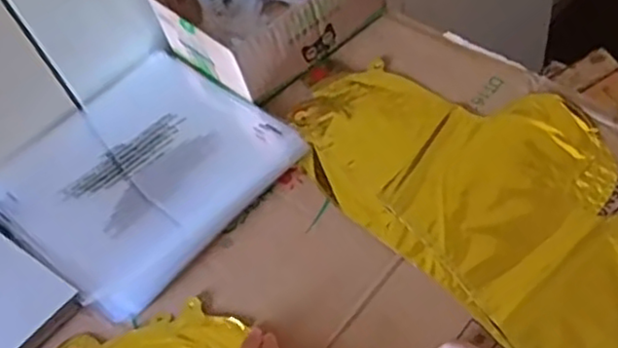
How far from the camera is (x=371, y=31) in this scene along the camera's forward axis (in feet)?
2.258

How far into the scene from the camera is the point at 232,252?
566mm

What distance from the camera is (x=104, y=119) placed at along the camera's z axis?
0.702 m

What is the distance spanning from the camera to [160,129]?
647 millimetres

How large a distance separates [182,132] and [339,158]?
0.477 ft

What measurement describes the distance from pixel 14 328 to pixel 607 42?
225.7 cm

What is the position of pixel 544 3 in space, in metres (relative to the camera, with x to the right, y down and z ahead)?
(0.551, -0.397, 1.542)

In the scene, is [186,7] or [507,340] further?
[186,7]

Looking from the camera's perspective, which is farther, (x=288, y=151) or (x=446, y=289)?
(x=288, y=151)

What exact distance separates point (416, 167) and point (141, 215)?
234 millimetres

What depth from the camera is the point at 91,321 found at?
1.799 ft

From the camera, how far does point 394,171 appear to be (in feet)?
1.897

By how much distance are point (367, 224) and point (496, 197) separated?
111 millimetres

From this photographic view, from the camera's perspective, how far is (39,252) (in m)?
0.583

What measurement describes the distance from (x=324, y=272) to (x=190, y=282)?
108 millimetres

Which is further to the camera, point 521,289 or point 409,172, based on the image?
point 409,172

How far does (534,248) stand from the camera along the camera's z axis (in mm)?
512

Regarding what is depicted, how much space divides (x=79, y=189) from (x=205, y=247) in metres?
0.128

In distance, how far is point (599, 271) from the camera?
489 millimetres

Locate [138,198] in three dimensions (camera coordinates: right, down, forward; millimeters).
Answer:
(-141, 23, 601)

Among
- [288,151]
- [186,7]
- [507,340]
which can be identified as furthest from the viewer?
[186,7]

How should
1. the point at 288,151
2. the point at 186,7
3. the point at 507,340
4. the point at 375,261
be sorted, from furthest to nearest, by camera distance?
the point at 186,7 → the point at 288,151 → the point at 375,261 → the point at 507,340

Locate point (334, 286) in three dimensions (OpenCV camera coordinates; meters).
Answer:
(0.021, 0.089, 0.531)
